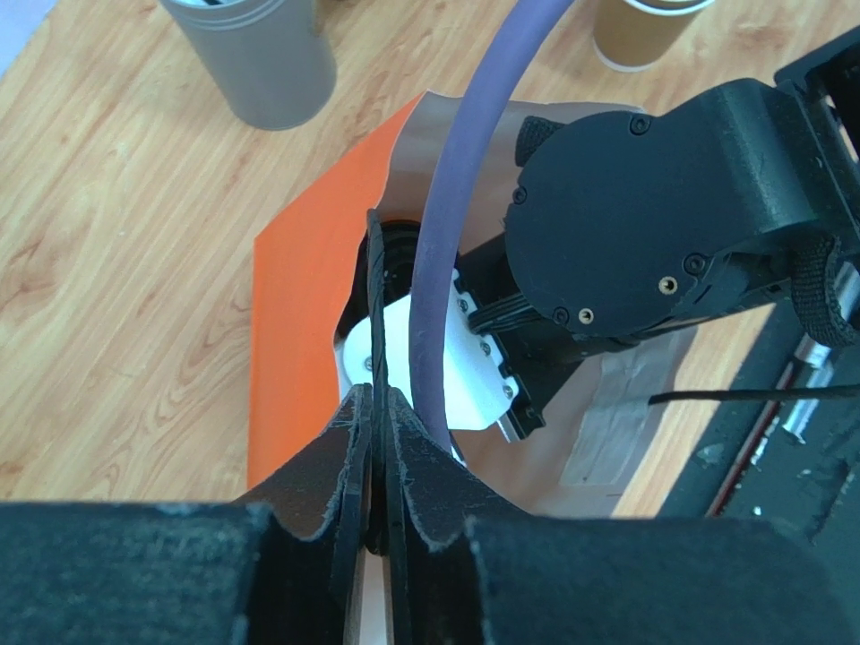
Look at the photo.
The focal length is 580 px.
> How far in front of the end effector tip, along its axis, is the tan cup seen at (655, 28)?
I'd say 14.4 inches.
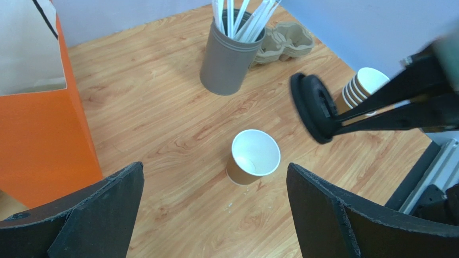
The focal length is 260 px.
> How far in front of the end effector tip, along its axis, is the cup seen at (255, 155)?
I'd say 8.7 inches.
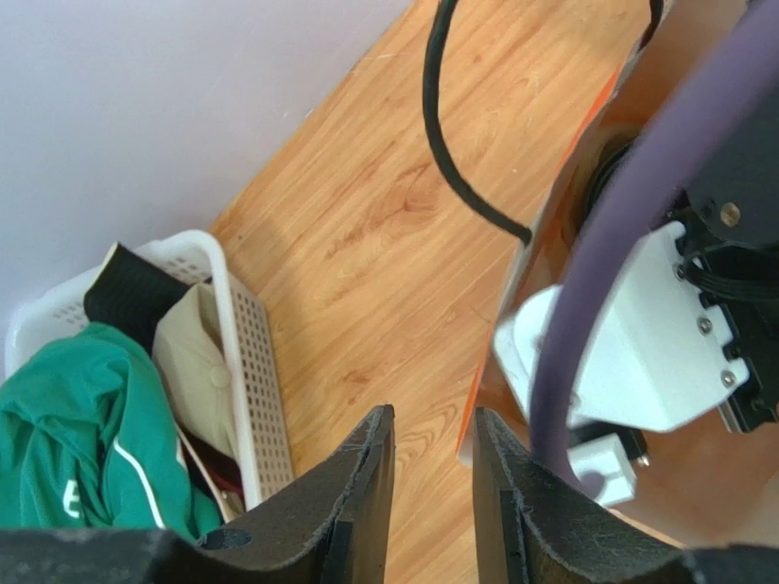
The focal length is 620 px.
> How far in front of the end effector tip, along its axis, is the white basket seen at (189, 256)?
I'd say 12.1 inches.
